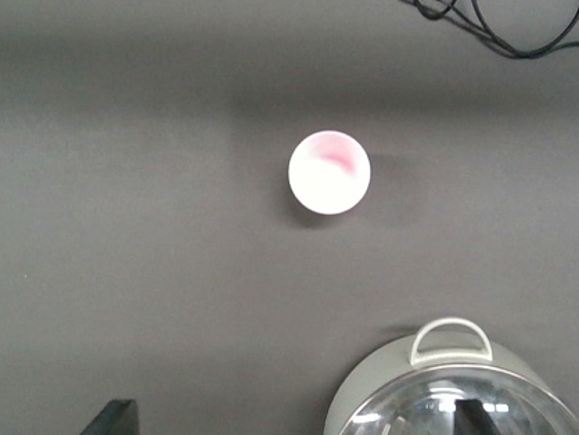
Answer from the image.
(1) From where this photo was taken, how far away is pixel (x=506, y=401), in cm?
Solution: About 50.9cm
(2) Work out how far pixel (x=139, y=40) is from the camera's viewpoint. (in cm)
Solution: About 61.0cm
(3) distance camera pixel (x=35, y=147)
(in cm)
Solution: About 62.0cm
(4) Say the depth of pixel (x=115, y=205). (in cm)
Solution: About 61.0cm
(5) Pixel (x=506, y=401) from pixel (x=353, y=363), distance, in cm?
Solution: About 16.1cm
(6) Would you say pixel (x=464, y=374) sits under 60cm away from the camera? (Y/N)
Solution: Y
